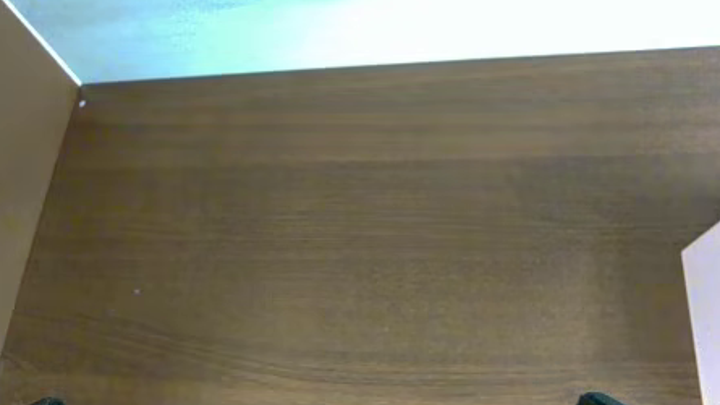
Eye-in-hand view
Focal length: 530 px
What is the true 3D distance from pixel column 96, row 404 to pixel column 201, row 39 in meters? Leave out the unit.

0.47

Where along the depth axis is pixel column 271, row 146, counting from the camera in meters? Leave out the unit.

0.69

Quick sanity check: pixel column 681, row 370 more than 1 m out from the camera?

no

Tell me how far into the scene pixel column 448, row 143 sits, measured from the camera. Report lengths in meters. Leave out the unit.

0.66

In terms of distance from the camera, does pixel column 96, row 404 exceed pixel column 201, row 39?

no

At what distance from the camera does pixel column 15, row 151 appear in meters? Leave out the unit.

0.64

